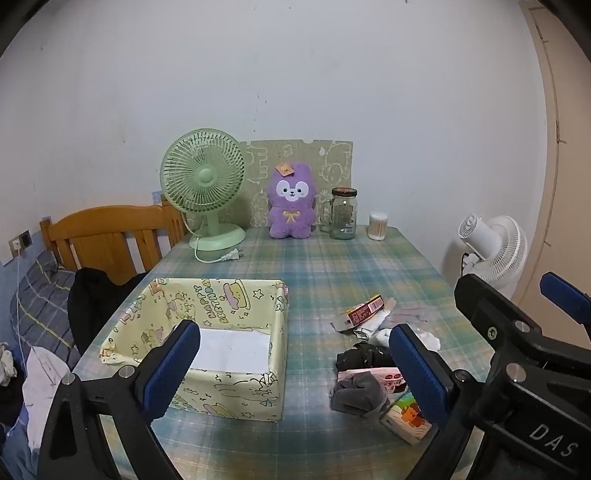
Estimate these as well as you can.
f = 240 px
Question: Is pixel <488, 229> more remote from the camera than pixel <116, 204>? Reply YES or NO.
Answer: NO

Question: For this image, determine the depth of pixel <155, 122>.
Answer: 63.3 centimetres

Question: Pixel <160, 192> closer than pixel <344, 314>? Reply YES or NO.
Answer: NO

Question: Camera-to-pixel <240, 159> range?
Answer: 55.3 centimetres

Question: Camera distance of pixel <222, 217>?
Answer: 77.7 centimetres

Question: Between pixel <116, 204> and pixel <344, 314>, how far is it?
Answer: 91.0 centimetres

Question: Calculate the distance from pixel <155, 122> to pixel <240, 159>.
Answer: 40.4 centimetres

